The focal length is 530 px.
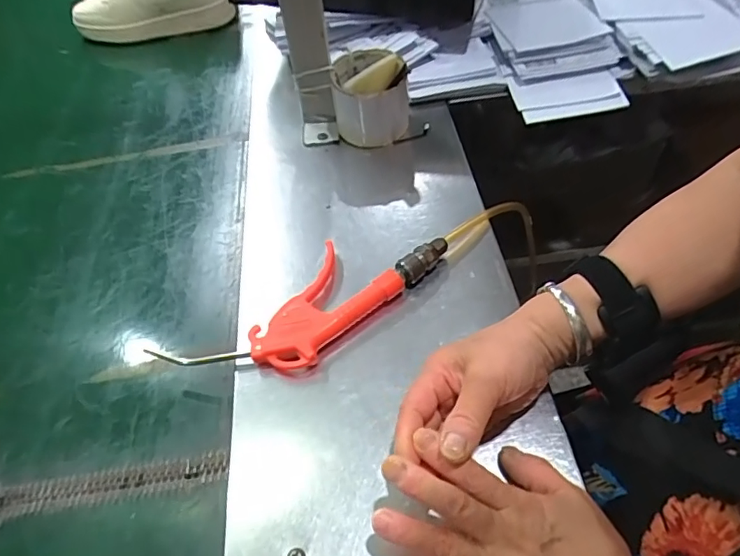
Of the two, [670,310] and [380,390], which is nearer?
[670,310]

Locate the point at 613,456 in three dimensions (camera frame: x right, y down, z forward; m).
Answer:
(0.159, 0.116, 0.342)

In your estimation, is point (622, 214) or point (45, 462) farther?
point (622, 214)

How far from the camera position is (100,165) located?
2.105 feet

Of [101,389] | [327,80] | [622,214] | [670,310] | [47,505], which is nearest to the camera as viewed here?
[670,310]

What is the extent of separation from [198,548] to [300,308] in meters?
0.18

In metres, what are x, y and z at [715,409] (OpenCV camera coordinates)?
(0.204, 0.077, 0.307)

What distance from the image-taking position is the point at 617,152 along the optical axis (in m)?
0.86

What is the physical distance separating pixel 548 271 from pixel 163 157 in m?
0.60

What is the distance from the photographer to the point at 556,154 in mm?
885

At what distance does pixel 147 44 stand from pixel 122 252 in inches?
18.40

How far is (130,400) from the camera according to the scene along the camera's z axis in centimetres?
43.8

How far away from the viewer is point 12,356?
476mm

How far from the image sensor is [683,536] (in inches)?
11.06

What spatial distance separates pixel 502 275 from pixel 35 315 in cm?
43.5

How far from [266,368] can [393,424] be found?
10.9cm

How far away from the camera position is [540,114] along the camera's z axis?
1.956ft

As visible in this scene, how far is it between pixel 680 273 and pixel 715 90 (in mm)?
668

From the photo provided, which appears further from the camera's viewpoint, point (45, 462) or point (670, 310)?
point (45, 462)

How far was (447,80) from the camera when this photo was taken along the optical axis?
62.2 centimetres

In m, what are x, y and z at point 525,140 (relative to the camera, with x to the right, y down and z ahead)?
(0.267, -0.234, 0.893)

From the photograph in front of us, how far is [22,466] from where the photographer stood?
0.41 meters

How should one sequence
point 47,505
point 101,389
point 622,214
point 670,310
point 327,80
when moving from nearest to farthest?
point 670,310
point 47,505
point 101,389
point 327,80
point 622,214
